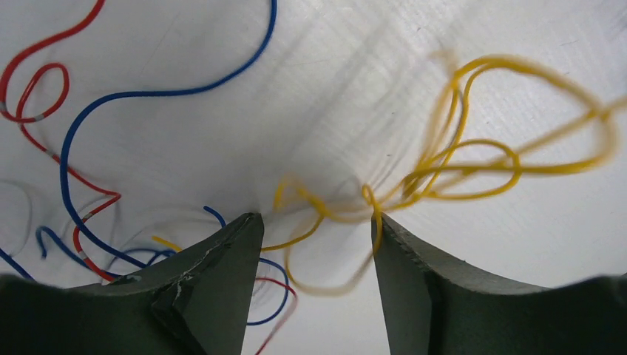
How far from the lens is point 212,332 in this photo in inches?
3.37

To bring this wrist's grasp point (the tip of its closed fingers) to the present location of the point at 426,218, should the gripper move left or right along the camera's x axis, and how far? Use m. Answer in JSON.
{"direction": "right", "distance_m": 0.058}

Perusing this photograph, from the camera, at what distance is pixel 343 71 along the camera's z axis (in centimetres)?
11.6

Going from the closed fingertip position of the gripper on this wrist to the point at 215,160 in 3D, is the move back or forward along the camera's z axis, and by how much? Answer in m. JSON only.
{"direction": "back", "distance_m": 0.021}

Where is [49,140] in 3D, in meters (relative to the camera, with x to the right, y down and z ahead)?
(-0.096, -0.014, 0.113)

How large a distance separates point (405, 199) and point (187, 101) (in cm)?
10.6

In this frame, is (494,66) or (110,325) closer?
(110,325)

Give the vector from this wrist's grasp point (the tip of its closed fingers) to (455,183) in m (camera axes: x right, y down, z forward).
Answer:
(0.069, -0.017, 0.007)

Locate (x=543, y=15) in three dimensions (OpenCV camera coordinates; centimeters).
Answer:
(8.2, -6.0, 11.6)

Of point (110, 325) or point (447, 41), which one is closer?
point (110, 325)

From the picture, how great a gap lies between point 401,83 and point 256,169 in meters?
0.067

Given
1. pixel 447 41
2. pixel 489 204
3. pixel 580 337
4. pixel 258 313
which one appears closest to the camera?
pixel 580 337

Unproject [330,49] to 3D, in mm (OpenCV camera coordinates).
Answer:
(4, -46, 111)

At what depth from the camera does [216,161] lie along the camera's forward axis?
129 millimetres

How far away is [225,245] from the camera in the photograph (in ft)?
0.331

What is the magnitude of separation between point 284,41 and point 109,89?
61mm

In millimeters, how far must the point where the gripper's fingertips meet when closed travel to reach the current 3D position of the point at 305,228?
11

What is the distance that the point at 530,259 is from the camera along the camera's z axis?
20.7 cm

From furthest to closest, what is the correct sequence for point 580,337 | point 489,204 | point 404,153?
1. point 489,204
2. point 404,153
3. point 580,337

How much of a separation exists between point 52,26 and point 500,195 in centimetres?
19.6

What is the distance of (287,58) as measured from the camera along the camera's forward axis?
0.110 metres

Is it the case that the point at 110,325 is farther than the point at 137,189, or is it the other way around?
the point at 137,189

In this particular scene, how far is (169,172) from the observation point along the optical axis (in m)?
0.128

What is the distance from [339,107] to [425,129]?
0.039m

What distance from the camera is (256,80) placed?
0.371 feet

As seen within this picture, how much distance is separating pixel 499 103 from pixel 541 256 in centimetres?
12.9

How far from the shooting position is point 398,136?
0.136 m
